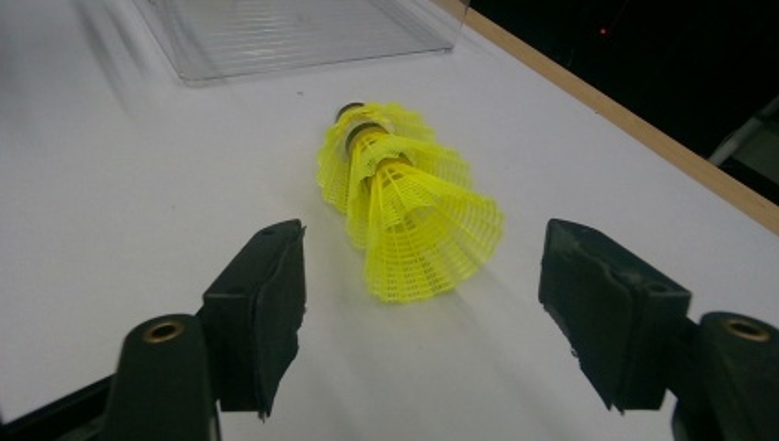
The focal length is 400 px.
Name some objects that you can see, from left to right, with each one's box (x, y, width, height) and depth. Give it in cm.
clear plastic tray: [134, 0, 335, 83]; 27.0 cm
yellow shuttlecock: [316, 103, 119, 110]; 21.2 cm
yellow shuttlecock: [364, 160, 139, 143]; 20.4 cm

